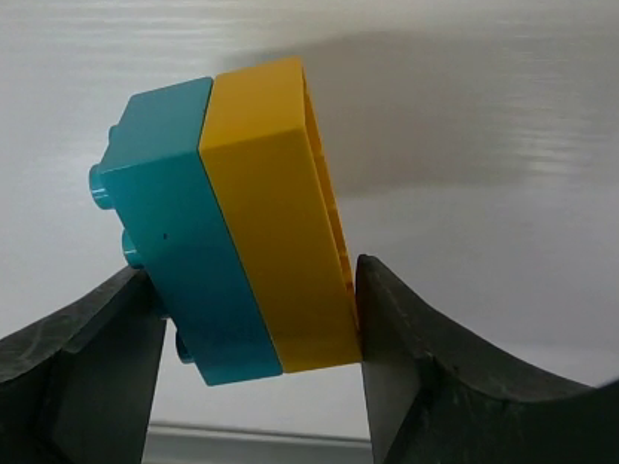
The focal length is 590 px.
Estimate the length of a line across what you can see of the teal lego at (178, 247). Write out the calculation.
Physical size ~ 6.8 cm
Edges: (141, 94), (212, 383)
Size in pixels = sqrt((212 - 141)**2 + (383 - 94)**2) = 298 px
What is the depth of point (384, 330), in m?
0.11
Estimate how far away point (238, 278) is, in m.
0.12
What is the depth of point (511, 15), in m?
0.15
